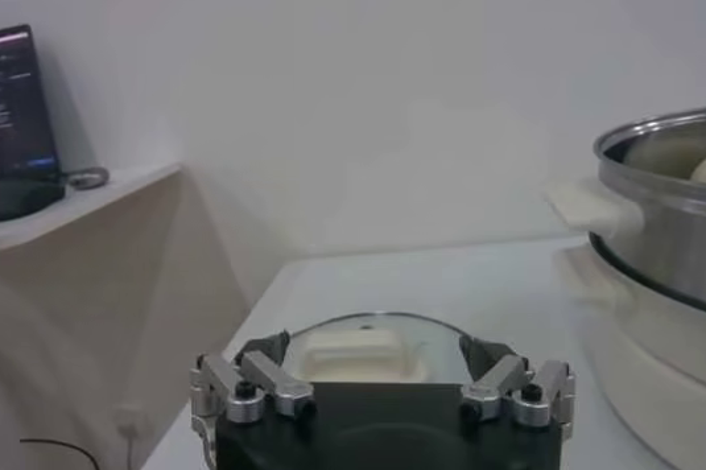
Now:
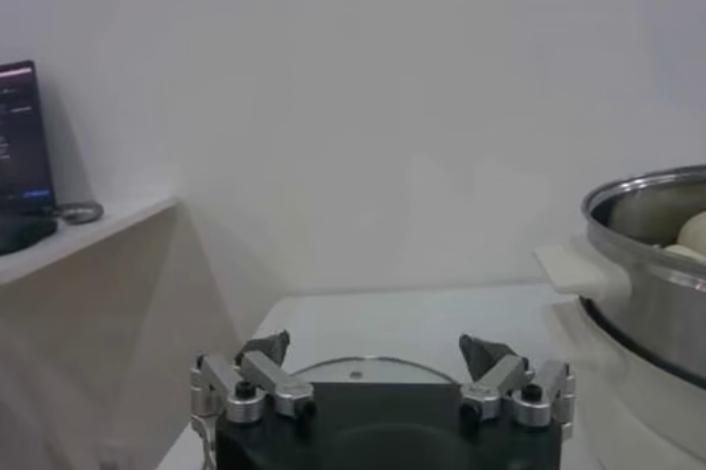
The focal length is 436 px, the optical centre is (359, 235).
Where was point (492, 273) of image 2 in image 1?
[500, 231]
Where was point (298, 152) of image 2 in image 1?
[302, 112]
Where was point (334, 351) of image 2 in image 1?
[344, 309]
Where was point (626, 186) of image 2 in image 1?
[639, 129]
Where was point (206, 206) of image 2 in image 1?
[211, 171]
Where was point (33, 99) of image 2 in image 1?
[32, 65]
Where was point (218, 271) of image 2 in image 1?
[225, 236]
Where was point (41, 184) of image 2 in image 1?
[45, 152]
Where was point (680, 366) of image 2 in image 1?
[692, 296]
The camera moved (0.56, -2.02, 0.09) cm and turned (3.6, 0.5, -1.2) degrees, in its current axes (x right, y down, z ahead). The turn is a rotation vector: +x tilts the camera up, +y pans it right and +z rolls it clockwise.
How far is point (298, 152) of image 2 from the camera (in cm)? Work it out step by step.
Same point in image 1: (302, 112)
Lens distortion: small
Without the rotation = (302, 112) rotated by (-3.6, -0.5, 1.2) degrees = (301, 140)
Shift in y = 140 - 152 = -12 px
Pixels from centre = 140 - 235 = -95 px
Depth = (focal length × move down - pixels from centre × move ahead) / shift = (436 × (-2.02) - (-95) × 0.09) / (-12) = (-880.72 - (-8.55)) / (-12) = -872.17 / (-12) = 72.7 cm
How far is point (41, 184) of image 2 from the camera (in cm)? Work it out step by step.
Same point in image 1: (45, 152)
Lens distortion: small
Without the rotation = (45, 152) rotated by (-3.6, -0.5, 1.2) degrees = (44, 173)
Shift in y = 173 - 184 = -11 px
Pixels from centre = 173 - 235 = -62 px
Depth = (focal length × move down - pixels from centre × move ahead) / shift = (436 × (-2.02) - (-62) × 0.09) / (-11) = (-880.72 - (-5.58)) / (-11) = -875.14 / (-11) = 79.6 cm
